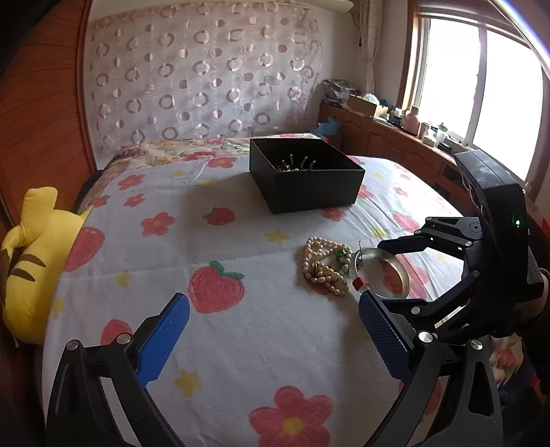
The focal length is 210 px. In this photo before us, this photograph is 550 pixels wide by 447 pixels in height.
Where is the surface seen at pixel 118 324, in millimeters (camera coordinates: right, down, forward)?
(-129, 75, 127)

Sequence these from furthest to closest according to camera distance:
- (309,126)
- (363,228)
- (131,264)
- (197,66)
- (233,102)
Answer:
(309,126), (233,102), (197,66), (363,228), (131,264)

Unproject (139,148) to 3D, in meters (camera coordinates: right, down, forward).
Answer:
(-0.806, -0.510, 0.997)

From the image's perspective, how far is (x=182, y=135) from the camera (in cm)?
174.7

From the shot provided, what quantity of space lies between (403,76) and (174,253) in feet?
7.485

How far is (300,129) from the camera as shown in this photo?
2112 mm

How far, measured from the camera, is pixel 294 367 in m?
0.126

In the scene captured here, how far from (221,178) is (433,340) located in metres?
0.319

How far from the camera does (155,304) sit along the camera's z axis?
150mm

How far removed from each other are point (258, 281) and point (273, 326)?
4.4 centimetres

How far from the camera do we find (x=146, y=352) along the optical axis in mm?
60

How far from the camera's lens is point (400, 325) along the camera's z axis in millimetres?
74

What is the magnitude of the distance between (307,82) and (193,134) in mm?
1277

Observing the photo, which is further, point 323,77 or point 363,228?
point 323,77

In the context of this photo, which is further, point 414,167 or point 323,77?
point 323,77

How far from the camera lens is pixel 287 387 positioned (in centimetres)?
11.5

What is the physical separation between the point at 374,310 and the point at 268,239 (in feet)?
0.477

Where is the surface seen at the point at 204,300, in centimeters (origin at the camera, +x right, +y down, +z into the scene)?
(-5.7, 5.4, 16.0)

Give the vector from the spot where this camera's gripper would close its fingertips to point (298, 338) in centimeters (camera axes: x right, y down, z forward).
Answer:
(1.8, 4.3, 1.3)

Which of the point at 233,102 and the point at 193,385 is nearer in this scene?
the point at 193,385

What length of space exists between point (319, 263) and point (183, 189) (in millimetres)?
219

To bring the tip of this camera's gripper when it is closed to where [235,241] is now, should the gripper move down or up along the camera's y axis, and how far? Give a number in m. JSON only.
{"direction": "up", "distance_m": 0.027}

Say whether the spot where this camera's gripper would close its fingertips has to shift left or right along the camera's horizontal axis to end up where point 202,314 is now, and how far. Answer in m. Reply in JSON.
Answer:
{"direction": "left", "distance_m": 0.056}

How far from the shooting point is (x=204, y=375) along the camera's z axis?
11.4 centimetres

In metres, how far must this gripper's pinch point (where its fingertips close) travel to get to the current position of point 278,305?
0.041

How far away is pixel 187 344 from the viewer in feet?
0.425

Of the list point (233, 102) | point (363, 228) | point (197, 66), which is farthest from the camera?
point (233, 102)
